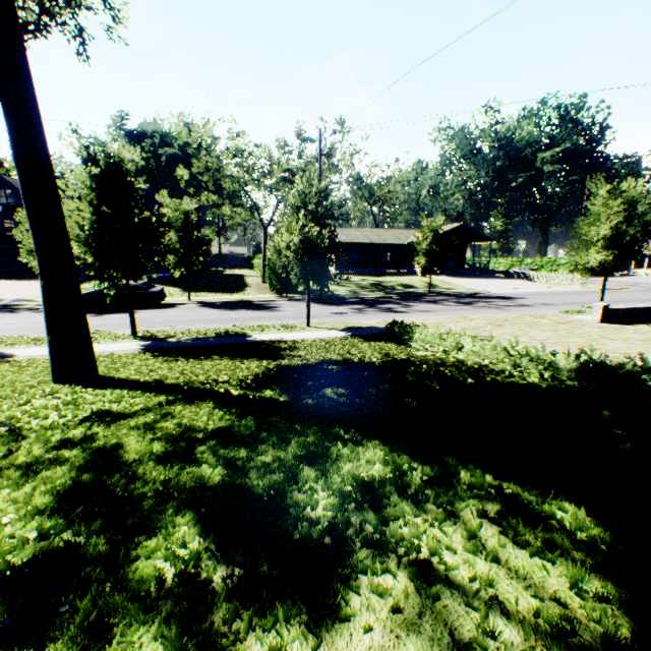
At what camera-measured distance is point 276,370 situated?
7184mm

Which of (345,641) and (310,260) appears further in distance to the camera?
(310,260)

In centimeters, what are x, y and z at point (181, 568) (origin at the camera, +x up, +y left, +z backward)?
(-150, 89, -201)

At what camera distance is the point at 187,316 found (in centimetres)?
1770

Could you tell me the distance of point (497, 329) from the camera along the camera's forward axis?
14.4 metres

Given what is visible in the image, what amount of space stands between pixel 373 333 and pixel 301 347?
3917 millimetres

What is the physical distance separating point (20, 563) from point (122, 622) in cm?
104

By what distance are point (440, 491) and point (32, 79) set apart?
9.36 metres

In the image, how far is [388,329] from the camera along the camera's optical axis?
12484 millimetres

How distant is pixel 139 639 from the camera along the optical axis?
164 centimetres

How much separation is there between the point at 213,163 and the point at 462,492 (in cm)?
3111

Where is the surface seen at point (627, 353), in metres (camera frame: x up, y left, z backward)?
(-0.76, -8.14, -8.79)

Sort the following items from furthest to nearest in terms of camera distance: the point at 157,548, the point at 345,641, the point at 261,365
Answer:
the point at 261,365 → the point at 157,548 → the point at 345,641

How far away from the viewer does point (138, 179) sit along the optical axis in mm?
12172

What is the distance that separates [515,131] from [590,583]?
3823 inches

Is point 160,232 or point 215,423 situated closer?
point 215,423

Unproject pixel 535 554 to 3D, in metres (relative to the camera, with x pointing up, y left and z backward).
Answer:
(-1.45, -1.33, -2.06)

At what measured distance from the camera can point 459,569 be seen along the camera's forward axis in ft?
6.37

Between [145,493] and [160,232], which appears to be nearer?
[145,493]

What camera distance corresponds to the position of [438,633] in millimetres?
1637

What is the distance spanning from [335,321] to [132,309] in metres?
8.54

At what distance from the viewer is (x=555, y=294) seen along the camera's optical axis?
90.6 ft

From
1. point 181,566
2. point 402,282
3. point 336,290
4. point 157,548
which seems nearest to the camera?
point 181,566
